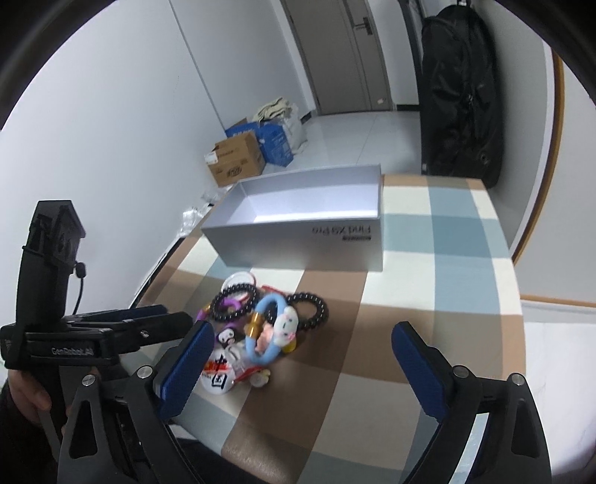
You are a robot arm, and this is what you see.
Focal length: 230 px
Depth to the surface at 287,80, please. Give it in cm. Digits only.
=> 175
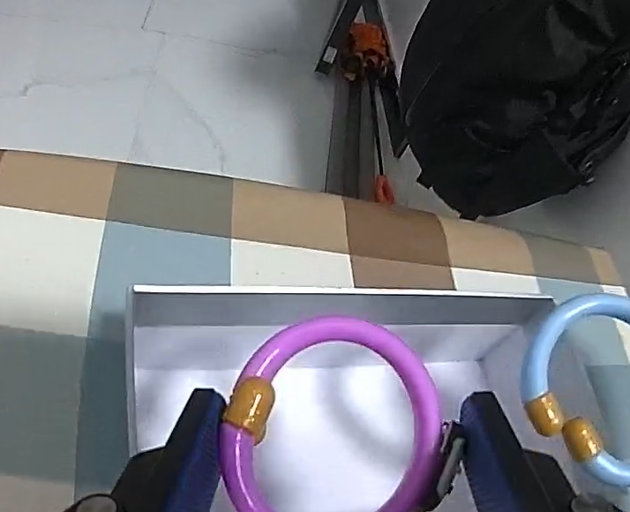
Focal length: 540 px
Depth to the surface at 370,139, please. Give it in cm. Digits only.
=> 100
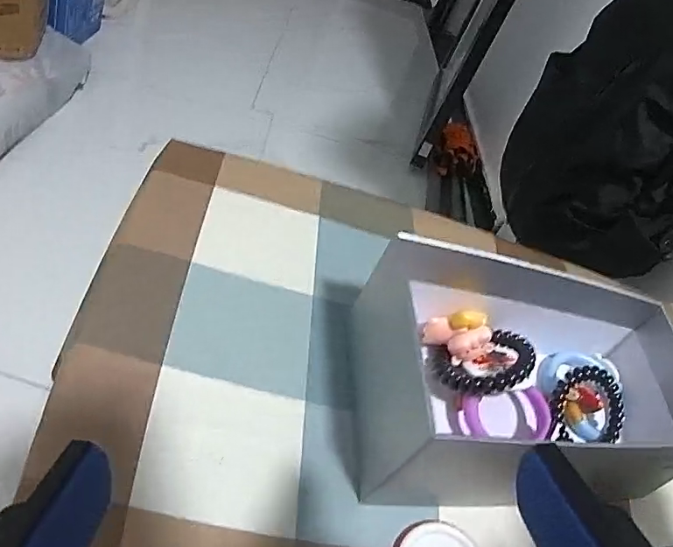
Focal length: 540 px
Depth to the surface at 545,357, please. Give it in cm. Digits only.
=> 30
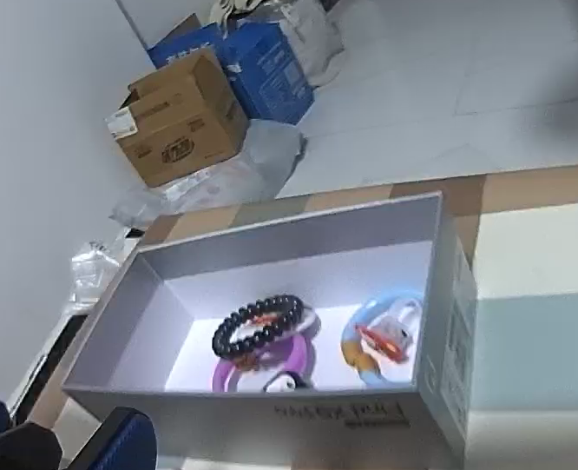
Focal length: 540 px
Depth to the surface at 486,378, please. Give it in cm. Digits only.
=> 21
